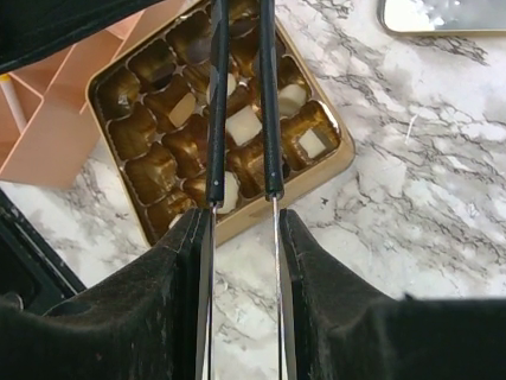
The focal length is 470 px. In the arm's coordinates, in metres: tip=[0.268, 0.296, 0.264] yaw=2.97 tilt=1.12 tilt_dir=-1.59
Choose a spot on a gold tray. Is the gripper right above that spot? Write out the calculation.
Gold tray: pixel (143, 96)
Going straight down, the gripper lands at: (352, 249)
Error right in the picture ≈ -0.164 m
Error up in the picture ≈ 0.132 m
Picture right, in the arm's axes = (cos(yaw), sin(yaw)) = (cos(2.97), sin(2.97)) = (-0.985, 0.171)
Picture up, in the arm's axes = (-sin(yaw), cos(yaw)) = (-0.171, -0.985)
Move = error right × picture right + error up × picture up = -0.164 × (-0.985, 0.171) + 0.132 × (-0.171, -0.985) = (0.139, -0.158) m
New position = tip + move = (0.268, 0.296) + (0.139, -0.158) = (0.407, 0.138) m
Distance to move = √(0.139² + (-0.158)²) = 0.210 m
Lined up (within 0.02 m)? 0.210 ≥ 0.02, so no
